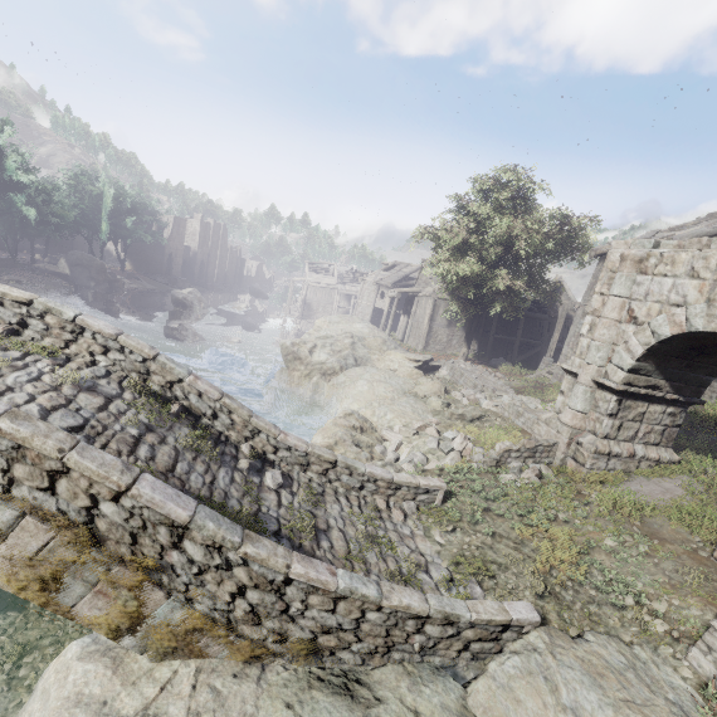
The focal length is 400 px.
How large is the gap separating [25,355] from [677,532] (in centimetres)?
1287

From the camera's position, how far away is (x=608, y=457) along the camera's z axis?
35.0ft

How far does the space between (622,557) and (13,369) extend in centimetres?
1109

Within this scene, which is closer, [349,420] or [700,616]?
[700,616]

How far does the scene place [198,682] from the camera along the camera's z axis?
4.82 m

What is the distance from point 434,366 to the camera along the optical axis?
982 inches

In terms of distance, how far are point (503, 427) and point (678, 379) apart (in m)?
5.38

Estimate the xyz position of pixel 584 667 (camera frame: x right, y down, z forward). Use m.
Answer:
(3.15, 4.31, 5.45)

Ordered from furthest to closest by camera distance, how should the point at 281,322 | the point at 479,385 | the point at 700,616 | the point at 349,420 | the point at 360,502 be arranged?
the point at 281,322 → the point at 479,385 → the point at 349,420 → the point at 360,502 → the point at 700,616

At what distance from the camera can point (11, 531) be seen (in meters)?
4.37

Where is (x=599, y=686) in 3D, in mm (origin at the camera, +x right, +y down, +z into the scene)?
(3211, 4371, 5201)

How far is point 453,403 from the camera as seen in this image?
55.8 feet

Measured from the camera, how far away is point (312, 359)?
70.1 feet

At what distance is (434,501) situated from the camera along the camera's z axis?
971cm

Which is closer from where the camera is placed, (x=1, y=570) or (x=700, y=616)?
(x=1, y=570)

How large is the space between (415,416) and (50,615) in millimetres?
11328

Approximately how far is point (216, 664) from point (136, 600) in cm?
138

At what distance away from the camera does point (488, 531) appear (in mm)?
8538

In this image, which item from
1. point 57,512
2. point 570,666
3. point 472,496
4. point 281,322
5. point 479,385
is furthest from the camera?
point 281,322

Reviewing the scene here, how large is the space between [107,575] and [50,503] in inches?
41.8

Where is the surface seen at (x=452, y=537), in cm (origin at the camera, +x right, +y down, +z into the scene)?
(204, 389, 858)

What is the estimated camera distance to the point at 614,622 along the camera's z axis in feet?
21.4

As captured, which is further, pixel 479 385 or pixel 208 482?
pixel 479 385
